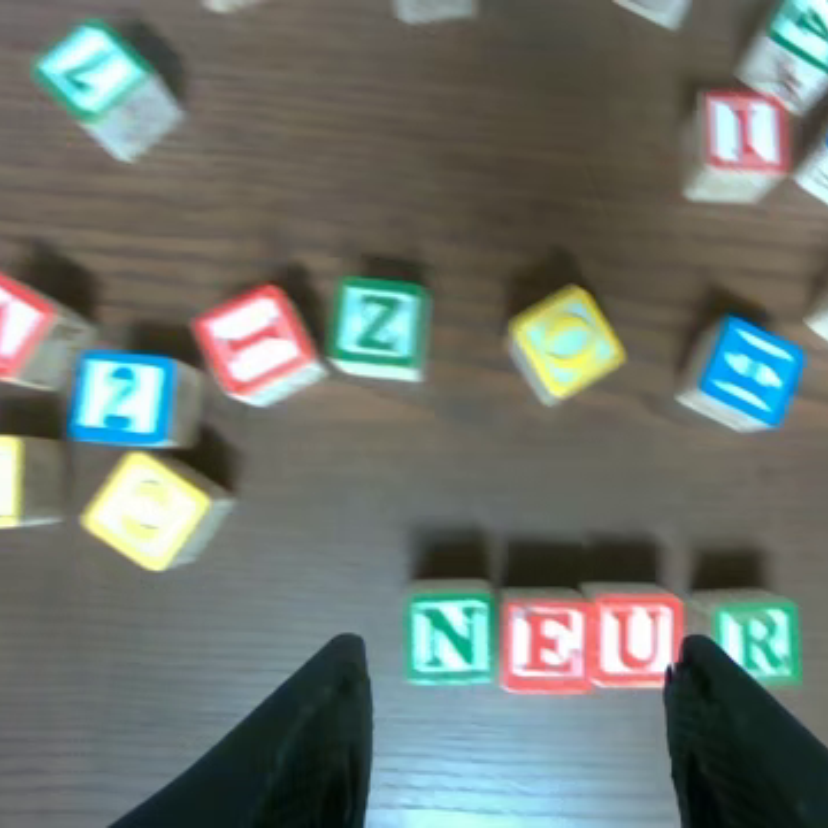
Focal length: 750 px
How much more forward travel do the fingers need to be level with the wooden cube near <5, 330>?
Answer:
16.1 cm in the pointing direction.
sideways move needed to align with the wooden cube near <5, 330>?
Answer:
16.8 cm left, more or less.
